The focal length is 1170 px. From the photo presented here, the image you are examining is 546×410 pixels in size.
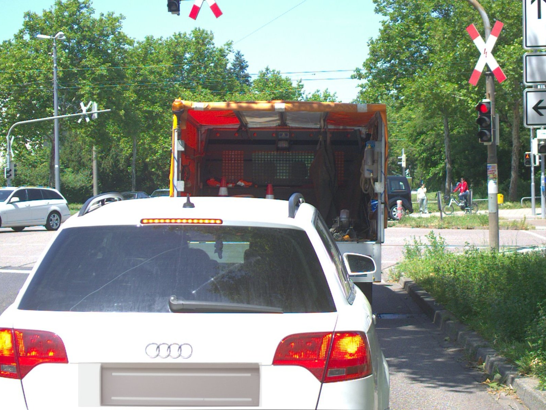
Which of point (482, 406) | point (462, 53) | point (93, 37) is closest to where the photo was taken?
point (482, 406)

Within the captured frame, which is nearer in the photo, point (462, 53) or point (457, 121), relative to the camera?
point (462, 53)

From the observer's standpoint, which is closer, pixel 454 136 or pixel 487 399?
pixel 487 399

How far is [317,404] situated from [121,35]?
7536 cm

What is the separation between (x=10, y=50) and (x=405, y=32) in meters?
25.6

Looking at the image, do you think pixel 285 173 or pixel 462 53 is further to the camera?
pixel 462 53

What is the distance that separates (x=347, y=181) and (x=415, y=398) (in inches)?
267

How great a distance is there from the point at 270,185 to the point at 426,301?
2.48m

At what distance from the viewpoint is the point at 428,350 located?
1083cm

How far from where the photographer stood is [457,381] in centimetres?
918

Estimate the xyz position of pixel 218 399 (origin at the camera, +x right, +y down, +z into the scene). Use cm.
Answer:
(-20, 72, 436)

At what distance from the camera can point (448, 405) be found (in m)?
8.16

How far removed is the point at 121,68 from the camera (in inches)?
3045

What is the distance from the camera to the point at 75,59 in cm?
7477

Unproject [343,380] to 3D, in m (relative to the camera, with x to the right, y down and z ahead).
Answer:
(0.26, 0.65, 4.36)

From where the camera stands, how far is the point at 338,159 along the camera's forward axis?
13539 mm

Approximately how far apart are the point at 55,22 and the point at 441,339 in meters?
67.6

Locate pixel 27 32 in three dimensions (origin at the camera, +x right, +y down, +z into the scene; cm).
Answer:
(-1669, -1160, 7903)

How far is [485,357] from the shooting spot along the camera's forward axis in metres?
10.1

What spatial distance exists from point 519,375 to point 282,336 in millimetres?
4853

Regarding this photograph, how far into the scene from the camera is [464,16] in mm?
61282

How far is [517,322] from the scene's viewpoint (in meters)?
9.89

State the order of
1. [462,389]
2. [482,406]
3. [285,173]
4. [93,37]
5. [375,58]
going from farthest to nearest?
1. [93,37]
2. [375,58]
3. [285,173]
4. [462,389]
5. [482,406]
